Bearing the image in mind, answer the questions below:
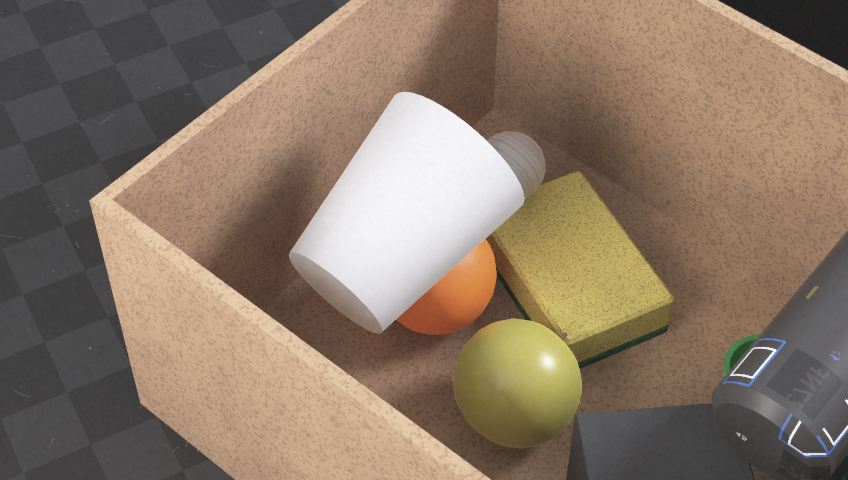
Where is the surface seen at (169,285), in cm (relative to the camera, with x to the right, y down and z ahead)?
(-11.6, 2.1, 72.9)

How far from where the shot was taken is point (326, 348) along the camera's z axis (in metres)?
0.884

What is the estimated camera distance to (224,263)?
842mm

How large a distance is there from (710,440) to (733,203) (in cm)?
19.1

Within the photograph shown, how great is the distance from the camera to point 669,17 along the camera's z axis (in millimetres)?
838

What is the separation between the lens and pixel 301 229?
0.888m

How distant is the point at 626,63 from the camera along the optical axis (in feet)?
2.902

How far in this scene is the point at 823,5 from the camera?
150.5 cm

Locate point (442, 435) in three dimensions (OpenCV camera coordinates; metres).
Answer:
(0.010, 0.104, 0.849)

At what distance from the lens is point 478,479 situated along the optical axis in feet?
2.102

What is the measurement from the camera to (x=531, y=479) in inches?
32.76

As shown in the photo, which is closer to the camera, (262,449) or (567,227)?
(262,449)

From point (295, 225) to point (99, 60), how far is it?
23.0cm

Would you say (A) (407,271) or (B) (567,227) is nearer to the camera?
(A) (407,271)

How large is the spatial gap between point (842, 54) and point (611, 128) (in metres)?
0.653

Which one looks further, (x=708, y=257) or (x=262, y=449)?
(x=708, y=257)

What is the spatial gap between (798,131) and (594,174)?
6.58 inches

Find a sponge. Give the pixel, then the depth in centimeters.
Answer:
[579,271], 87.8 centimeters
